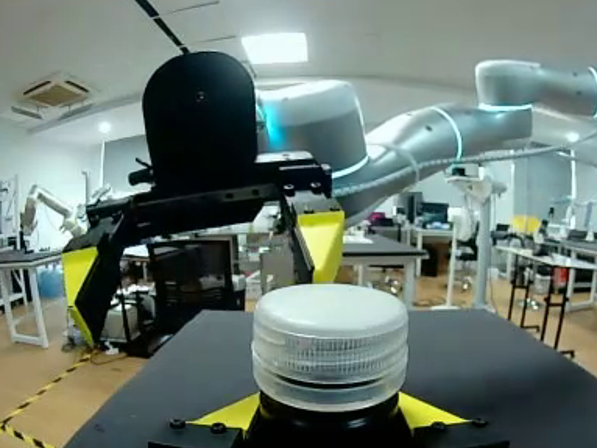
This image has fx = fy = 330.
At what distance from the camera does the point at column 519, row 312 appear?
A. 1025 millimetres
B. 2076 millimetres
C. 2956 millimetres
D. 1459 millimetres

C. 2956 millimetres

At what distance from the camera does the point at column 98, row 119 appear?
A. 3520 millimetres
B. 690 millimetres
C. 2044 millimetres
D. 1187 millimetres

A. 3520 millimetres

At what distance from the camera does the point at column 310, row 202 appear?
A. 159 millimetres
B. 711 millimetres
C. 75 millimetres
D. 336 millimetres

A. 159 millimetres

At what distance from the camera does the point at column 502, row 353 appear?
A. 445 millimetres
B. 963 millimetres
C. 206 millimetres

A. 445 millimetres

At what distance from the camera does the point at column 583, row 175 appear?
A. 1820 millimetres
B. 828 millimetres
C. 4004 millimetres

C. 4004 millimetres

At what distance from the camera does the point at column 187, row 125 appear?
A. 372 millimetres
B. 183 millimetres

B. 183 millimetres

